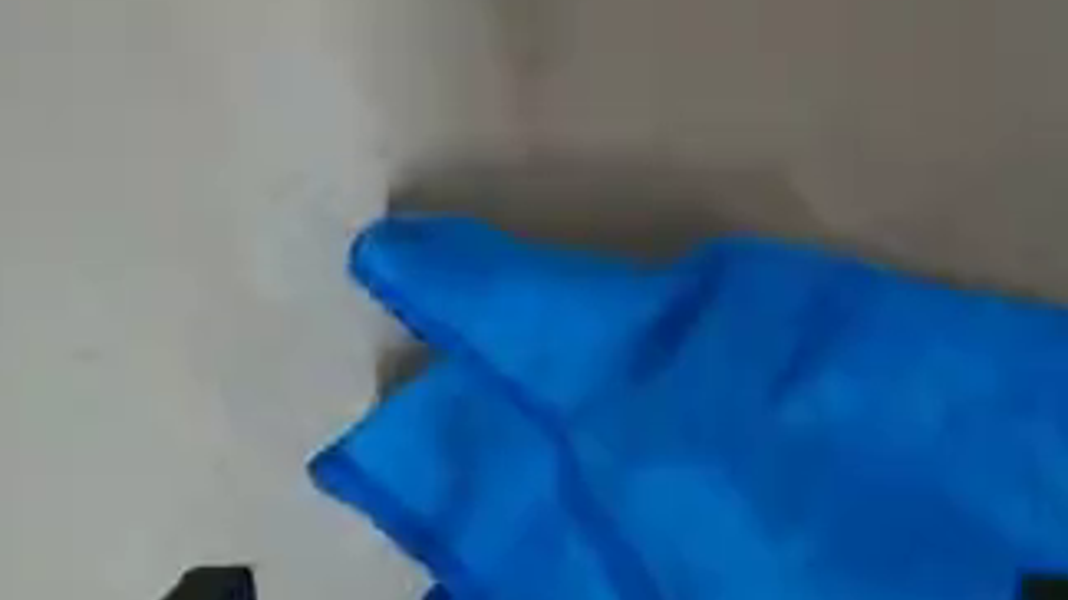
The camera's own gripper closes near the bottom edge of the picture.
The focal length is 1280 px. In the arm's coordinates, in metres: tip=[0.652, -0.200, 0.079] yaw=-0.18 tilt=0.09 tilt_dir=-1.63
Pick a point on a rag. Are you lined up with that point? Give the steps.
Rag: pixel (789, 568)
Going straight down, the gripper lands at: (662, 417)
Error right in the image ≈ 0.021 m
Error up in the image ≈ -0.027 m
Image right, in the arm's axes = (cos(yaw), sin(yaw)) = (cos(-0.18), sin(-0.18)) = (0.984, -0.179)
Image up, in the arm's axes = (-sin(yaw), cos(yaw)) = (0.179, 0.984)
Move = error right × image right + error up × image up = 0.021 × (0.984, -0.179) + (-0.027) × (0.179, 0.984) = (0.016, -0.030) m
Goal = tip + move = (0.652, -0.200) + (0.016, -0.030) = (0.668, -0.230) m
Distance to move = √(0.016² + (-0.030)²) = 0.034 m
Lined up (within 0.02 m)? 0.034 ≥ 0.02, so no
